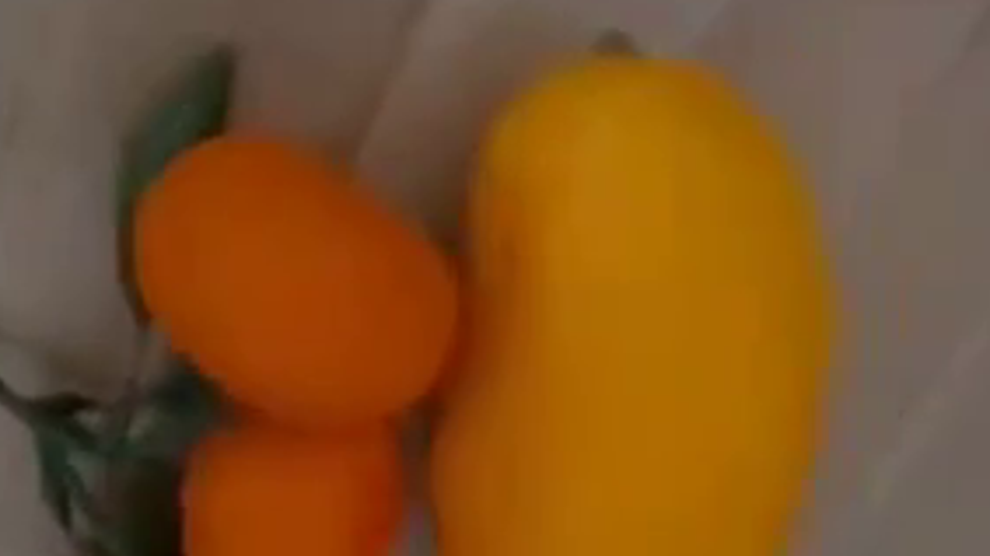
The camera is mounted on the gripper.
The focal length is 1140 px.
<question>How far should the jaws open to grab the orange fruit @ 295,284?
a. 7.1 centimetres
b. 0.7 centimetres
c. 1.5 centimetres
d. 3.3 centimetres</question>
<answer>d. 3.3 centimetres</answer>
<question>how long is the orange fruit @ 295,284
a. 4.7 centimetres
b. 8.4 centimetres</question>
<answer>a. 4.7 centimetres</answer>
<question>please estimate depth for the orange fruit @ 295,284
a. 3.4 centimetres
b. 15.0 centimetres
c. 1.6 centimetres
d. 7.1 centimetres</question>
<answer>b. 15.0 centimetres</answer>
